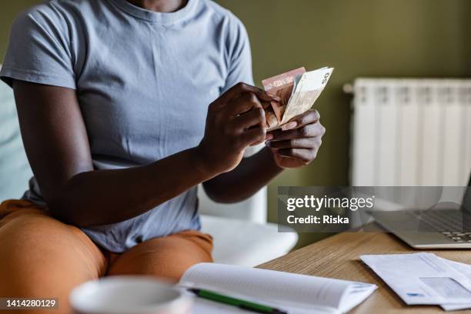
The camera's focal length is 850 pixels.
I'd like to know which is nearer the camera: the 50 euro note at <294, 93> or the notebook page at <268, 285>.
The notebook page.
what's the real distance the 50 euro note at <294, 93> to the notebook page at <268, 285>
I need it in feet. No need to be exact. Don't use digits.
One foot.
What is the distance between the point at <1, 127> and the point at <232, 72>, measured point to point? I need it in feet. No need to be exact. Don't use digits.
Two feet.
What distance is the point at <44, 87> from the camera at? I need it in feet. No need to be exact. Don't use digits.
Four feet.
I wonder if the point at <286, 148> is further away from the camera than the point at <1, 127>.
No.
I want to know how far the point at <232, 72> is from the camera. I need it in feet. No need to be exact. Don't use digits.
Five feet.
